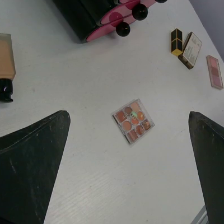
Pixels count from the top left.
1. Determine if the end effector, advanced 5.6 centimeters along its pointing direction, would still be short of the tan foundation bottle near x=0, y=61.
yep
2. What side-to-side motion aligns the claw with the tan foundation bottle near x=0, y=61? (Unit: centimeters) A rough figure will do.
18 centimeters left
